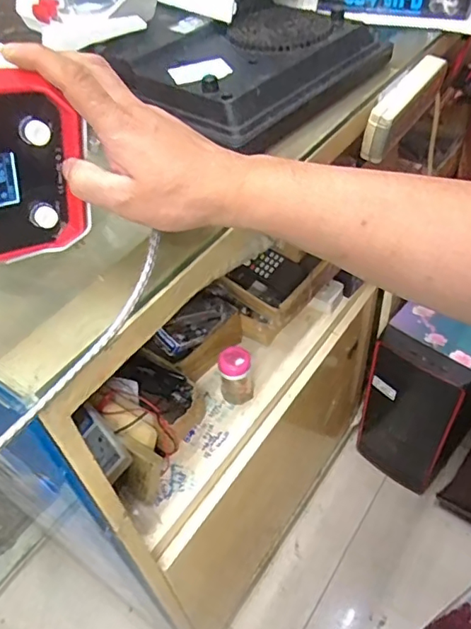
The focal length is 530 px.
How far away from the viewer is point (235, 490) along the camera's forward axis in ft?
3.613

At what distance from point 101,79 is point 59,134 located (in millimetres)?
49

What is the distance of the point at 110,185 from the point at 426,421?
35.74 inches

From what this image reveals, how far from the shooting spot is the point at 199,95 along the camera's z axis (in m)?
0.529

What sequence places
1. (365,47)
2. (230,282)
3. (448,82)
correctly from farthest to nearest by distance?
1. (448,82)
2. (230,282)
3. (365,47)

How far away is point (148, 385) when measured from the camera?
0.727 metres

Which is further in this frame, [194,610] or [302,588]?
[302,588]

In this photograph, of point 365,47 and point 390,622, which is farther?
point 390,622

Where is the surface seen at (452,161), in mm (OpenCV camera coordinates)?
(451, -316, 1091)

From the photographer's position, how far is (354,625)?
103.1 centimetres

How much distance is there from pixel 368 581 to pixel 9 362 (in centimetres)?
98.2

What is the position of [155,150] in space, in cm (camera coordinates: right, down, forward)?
(-5.3, -10.9, 35.4)

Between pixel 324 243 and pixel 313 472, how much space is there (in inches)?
36.30

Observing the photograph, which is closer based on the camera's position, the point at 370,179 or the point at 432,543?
the point at 370,179

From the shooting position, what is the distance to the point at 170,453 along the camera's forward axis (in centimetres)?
68.8

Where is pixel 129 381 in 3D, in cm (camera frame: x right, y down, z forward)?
(-14.0, 8.8, 70.7)

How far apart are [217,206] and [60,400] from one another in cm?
16.8

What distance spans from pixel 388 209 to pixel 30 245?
0.876 feet

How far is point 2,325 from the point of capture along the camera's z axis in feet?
1.919

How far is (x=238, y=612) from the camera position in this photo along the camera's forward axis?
1046mm

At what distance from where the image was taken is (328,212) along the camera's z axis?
1.161 ft

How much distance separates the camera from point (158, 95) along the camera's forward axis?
55.9 centimetres

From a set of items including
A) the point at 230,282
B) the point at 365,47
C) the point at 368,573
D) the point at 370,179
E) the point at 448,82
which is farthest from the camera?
the point at 368,573
